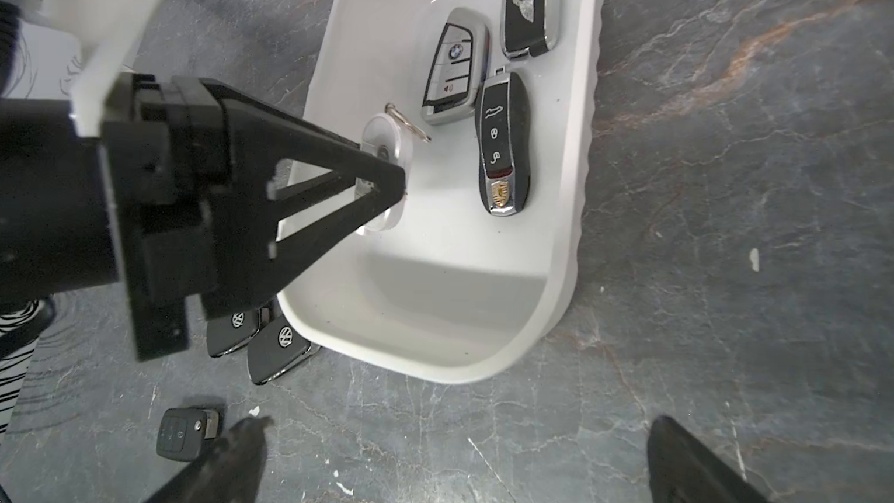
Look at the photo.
Prompt: Sorting by position in the frame with the highest in the image listed first, which of the black flip key near x=279, y=347 or the long black chrome-tipped car key near x=501, y=107 comes first? Answer in JSON.
Response: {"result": "the long black chrome-tipped car key"}

Prompt: If the black flip key near x=279, y=347 and the long black chrome-tipped car key near x=501, y=107 swapped places, on which side of the black flip key near x=279, y=347 would the long black chrome-tipped car key near x=501, y=107 then be in the image, right or left? Answer in JSON.
Response: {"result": "left"}

Prompt: Which direction, left or right as seen by the camera, moves the long black chrome-tipped car key near x=501, y=107 horizontally farther from the black flip key near x=279, y=347? Answer in JSON.
Response: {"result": "right"}

Prompt: Compared with the long black chrome-tipped car key near x=501, y=107, does the black flip key near x=279, y=347 have more room between it and the photo's top edge? Answer in JSON.
Response: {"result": "yes"}

